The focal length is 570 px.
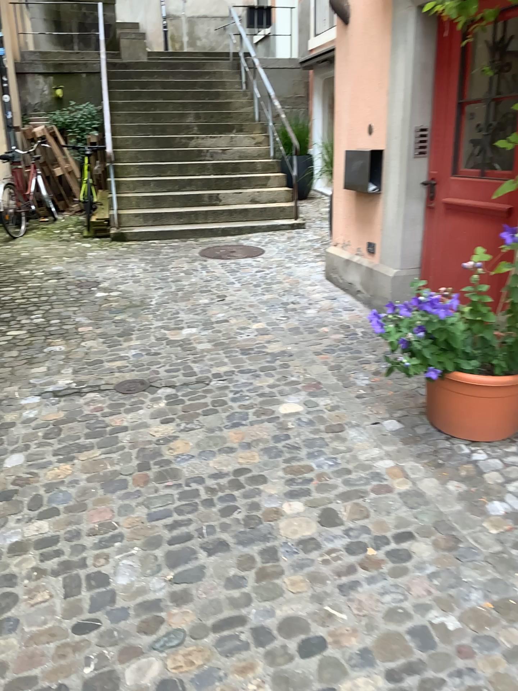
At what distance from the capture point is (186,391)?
124 inches

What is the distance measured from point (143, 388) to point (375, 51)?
2770 mm

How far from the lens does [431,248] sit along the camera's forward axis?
381 centimetres

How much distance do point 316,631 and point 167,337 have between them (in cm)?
242

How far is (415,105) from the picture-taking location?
3.66 m

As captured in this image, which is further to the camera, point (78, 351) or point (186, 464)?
point (78, 351)

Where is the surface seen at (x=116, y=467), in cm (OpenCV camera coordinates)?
(-63, 57, 253)

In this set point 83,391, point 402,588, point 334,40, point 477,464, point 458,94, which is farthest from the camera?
point 334,40

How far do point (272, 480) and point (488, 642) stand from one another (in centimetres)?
100

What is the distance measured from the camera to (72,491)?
7.82ft

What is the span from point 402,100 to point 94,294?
2.76m

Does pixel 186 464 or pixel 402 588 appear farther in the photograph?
pixel 186 464

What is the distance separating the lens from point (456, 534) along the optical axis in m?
2.10

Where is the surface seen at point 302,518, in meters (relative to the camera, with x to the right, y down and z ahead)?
(0.17, 0.69, 2.20)

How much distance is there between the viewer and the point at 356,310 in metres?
4.27

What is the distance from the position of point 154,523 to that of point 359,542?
77 cm

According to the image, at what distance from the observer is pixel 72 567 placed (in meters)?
2.02

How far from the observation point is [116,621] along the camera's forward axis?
180 cm

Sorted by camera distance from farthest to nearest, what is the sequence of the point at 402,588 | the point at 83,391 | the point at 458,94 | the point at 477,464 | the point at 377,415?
the point at 458,94, the point at 83,391, the point at 377,415, the point at 477,464, the point at 402,588

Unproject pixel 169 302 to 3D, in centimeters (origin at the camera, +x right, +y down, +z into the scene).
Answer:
(-69, -28, 451)

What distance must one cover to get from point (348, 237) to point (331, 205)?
32 cm

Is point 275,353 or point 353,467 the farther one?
point 275,353

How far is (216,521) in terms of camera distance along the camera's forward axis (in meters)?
2.20
